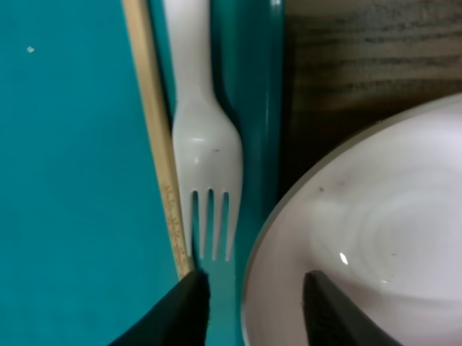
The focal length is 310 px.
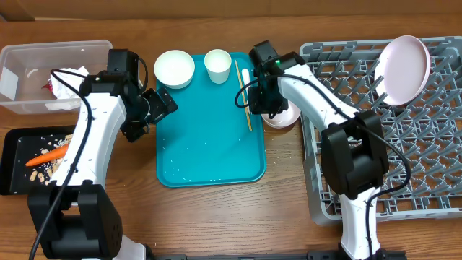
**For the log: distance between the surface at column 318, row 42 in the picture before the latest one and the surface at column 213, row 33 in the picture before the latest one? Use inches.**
1.3 in

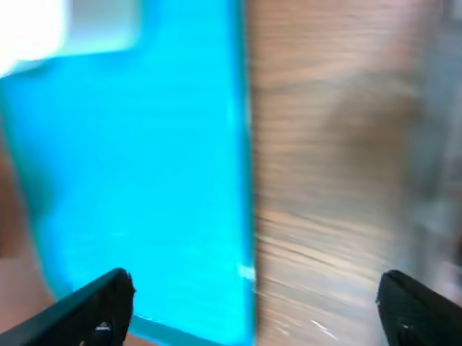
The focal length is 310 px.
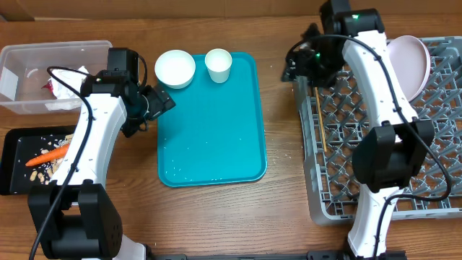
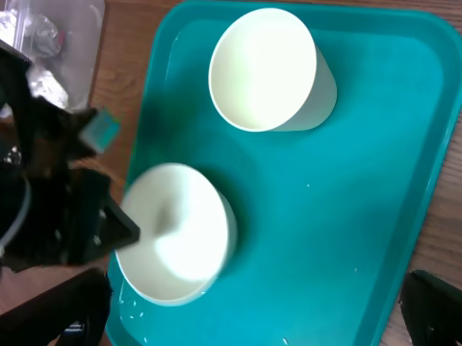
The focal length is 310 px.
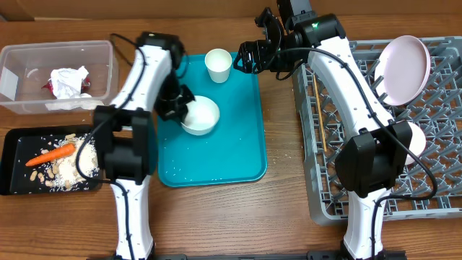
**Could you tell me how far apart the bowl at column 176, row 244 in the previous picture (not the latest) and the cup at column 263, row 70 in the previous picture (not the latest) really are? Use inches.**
7.9 in

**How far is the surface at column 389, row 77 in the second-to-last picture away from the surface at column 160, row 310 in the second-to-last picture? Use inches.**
13.3 in

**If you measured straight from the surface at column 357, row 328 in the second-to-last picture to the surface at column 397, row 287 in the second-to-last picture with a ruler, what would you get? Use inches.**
2.1 in

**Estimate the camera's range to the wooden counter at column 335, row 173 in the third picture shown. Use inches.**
8.8 in

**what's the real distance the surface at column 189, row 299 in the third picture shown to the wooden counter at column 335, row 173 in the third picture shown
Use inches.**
8.2 in

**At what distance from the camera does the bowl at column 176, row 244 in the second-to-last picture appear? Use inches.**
12.6 in

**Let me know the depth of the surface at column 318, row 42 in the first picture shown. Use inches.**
3.9 in

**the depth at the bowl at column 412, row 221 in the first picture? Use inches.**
4.3 in

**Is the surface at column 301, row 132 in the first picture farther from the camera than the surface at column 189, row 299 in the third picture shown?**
no

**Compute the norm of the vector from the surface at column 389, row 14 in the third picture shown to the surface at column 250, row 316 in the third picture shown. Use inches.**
10.8 in

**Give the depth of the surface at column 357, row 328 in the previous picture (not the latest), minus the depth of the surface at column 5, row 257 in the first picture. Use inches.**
3.4 in

